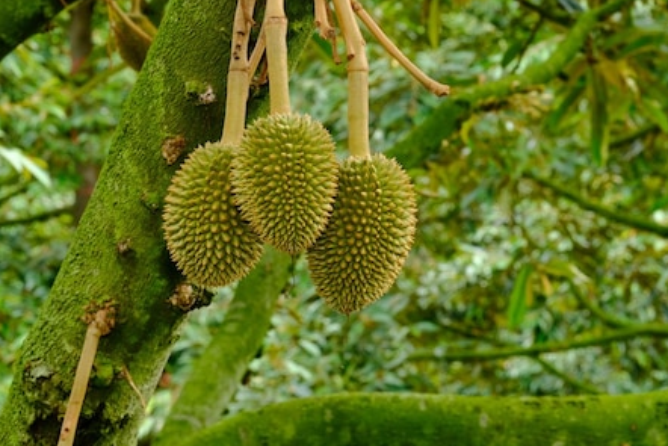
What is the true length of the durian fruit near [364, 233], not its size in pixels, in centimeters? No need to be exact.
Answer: 14 centimeters
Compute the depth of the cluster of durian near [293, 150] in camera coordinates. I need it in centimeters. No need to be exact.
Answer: 116 centimeters
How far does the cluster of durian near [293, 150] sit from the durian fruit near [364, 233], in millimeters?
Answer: 104 millimeters
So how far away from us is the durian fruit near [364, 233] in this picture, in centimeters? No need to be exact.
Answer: 121 centimeters
